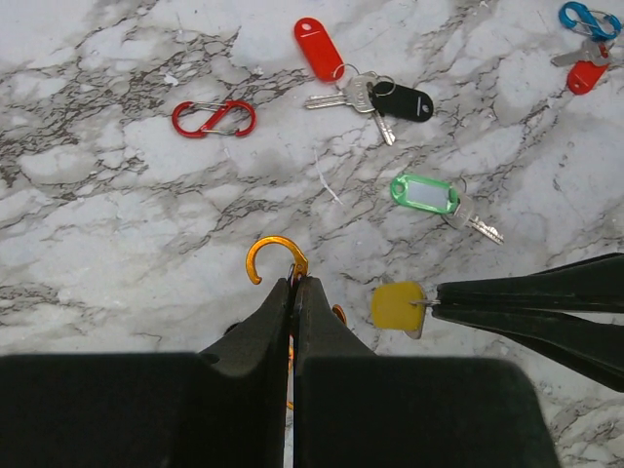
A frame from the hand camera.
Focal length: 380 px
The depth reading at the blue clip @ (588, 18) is three hundred six millimetres.
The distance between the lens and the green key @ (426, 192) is two hundred sixty-five millimetres.
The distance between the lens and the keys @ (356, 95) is two hundred fifty-eight millimetres.
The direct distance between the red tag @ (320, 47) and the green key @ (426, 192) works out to one hundred twenty-two millimetres.
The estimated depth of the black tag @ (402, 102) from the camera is two hundred sixty-four millimetres.
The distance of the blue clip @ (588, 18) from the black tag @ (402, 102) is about one hundred eighty-six millimetres.
